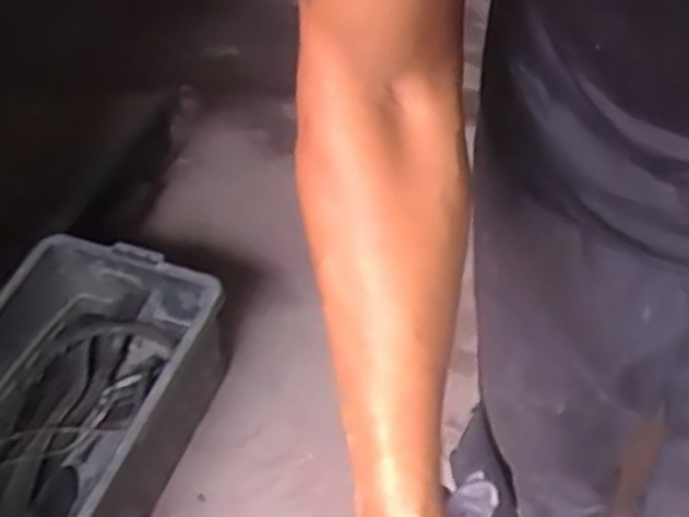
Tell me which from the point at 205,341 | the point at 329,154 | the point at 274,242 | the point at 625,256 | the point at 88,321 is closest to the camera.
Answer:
the point at 329,154

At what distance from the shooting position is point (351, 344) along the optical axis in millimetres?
425

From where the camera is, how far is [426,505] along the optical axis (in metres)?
0.400

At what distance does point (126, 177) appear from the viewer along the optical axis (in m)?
1.491

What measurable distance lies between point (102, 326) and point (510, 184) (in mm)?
982

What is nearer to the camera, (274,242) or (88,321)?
(88,321)

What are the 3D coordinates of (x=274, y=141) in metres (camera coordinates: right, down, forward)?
(-0.140, -0.239, 1.757)

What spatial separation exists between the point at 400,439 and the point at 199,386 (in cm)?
91.9

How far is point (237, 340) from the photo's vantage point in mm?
1433

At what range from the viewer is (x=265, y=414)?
1349mm

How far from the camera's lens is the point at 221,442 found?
133.0 cm

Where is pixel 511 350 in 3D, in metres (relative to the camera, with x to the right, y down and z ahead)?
(0.141, 0.077, 0.692)

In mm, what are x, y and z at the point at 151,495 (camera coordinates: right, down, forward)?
(-281, 348, 1238)

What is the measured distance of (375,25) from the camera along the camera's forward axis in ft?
1.205

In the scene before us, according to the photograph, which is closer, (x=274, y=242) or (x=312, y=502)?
(x=312, y=502)

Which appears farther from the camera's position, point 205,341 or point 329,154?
point 205,341

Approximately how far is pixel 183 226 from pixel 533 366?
1015 mm

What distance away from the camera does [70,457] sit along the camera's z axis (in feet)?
4.269

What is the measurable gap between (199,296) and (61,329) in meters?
0.248

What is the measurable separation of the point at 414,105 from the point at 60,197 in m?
1.216

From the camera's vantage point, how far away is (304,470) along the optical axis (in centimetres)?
128.6

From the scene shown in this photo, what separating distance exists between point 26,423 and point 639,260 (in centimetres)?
103.9

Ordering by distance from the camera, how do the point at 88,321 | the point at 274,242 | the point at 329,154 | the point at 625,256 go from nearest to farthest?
the point at 329,154, the point at 625,256, the point at 88,321, the point at 274,242
